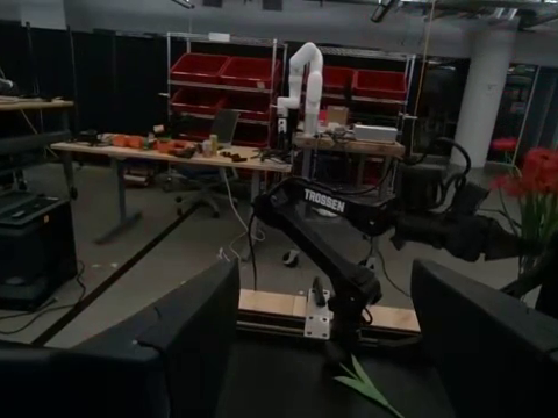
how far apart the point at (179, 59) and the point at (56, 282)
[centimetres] I'd say 326.0 centimetres.
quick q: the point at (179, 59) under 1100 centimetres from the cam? Yes.
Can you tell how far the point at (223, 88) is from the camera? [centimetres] Around 470.2 centimetres.
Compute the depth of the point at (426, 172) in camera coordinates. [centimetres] Estimated at 59.4 centimetres.
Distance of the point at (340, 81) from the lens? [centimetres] Close to 479.1 centimetres.
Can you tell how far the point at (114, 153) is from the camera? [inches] The depth is 120.4 inches.
